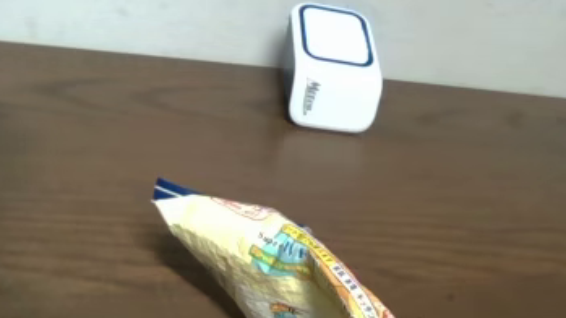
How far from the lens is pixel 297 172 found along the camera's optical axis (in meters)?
0.451

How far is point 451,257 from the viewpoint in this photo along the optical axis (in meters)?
0.396

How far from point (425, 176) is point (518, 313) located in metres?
0.166

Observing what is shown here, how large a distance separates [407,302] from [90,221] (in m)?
0.218

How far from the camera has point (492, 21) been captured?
2.205 feet

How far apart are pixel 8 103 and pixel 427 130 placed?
408 millimetres

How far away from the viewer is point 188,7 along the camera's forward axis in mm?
573

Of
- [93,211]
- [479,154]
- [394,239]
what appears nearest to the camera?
[93,211]

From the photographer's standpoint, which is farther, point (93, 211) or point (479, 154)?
point (479, 154)

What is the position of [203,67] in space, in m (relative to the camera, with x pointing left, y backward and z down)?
(0.087, -0.592, -0.100)

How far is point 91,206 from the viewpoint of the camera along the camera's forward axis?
35.9 cm

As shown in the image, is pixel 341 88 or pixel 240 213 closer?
pixel 240 213

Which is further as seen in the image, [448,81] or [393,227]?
[448,81]

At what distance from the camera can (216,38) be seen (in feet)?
1.958

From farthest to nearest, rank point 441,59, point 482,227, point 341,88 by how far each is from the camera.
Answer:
point 441,59 > point 341,88 > point 482,227

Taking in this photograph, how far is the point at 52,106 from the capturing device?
0.459 metres

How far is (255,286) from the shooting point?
0.252m

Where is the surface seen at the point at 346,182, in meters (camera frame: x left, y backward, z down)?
(-0.055, -0.455, 0.021)

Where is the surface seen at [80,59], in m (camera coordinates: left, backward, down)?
(0.206, -0.546, -0.100)

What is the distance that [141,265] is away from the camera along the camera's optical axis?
32.3cm

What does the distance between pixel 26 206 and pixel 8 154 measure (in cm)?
6.4

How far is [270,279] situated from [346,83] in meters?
0.292

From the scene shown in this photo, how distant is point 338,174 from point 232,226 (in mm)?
222
